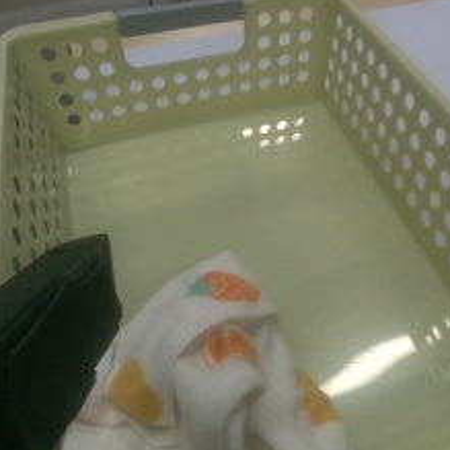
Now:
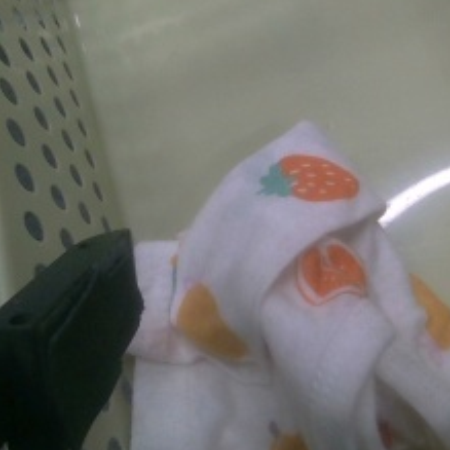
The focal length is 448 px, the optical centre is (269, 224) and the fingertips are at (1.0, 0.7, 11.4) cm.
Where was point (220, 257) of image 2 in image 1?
[150, 337]
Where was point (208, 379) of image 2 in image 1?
[127, 439]
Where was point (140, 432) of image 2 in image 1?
out of view
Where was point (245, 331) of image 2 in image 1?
[160, 387]
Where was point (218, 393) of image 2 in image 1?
[134, 449]
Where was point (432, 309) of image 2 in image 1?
[310, 392]
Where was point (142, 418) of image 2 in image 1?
out of view
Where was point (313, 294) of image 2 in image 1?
[213, 360]
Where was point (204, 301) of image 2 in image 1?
[133, 370]
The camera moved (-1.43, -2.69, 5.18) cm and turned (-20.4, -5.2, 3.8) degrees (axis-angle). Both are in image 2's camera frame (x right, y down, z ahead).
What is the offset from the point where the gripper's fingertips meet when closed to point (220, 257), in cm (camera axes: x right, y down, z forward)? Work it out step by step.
Same point in image 1: (150, 337)
Lens distortion: small
Without the rotation = (150, 337) rotated by (20.4, 5.2, -3.8) degrees = (198, 180)
Disparity in y = 180 − 257 = -77 px
Pixels from centre = 180 − 224 = -44 px
Depth = (focal length × move down − pixels from centre × move ahead) ÷ disparity = (448 × (-2.69) − (-44) × 5.18) ÷ (-77) = (-1205.12 − (-227.92)) ÷ (-77) = -977.2 ÷ (-77) = 12.7 cm
Right of the camera = (x − centre x) × depth ÷ focal length = (220 − 269) × 12.7 ÷ 448 = -1.4 cm
Down from the camera = (y − centre y) × depth ÷ focal length = (257 − 224) × 12.7 ÷ 448 = 0.9 cm
Offset = (right, down, depth) − fingertips = (-1.4, 0.9, 12.7) − (1.0, 0.7, 11.4) = (-2.4, 0.2, 1.3) cm
Between the fingers? maybe
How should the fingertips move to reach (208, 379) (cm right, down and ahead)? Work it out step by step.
Same point in image 1: (127, 439)
Lens distortion: small
Without the rotation = (127, 439) rotated by (20.4, 5.2, -3.8) degrees = (190, 269)
Disparity in y = 269 − 379 = -110 px
Pixels from centre = 269 − 224 = 45 px
Depth = (focal length × move down − pixels from centre × move ahead) ÷ disparity = (448 × (-2.69) − 45 × 5.18) ÷ (-110) = (-1205.12 − 233.1) ÷ (-110) = -1438.22 ÷ (-110) = 13.1 cm
Right of the camera = (x − centre x) × depth ÷ focal length = (208 − 269) × 13.1 ÷ 448 = -1.8 cm
Down from the camera = (y − centre y) × depth ÷ focal length = (379 − 224) × 13.1 ÷ 448 = 4.5 cm
Offset = (right, down, depth) − fingertips = (-1.8, 4.5, 13.1) − (1.0, 0.7, 11.4) = (-2.8, 3.8, 1.7) cm
Between the fingers? no
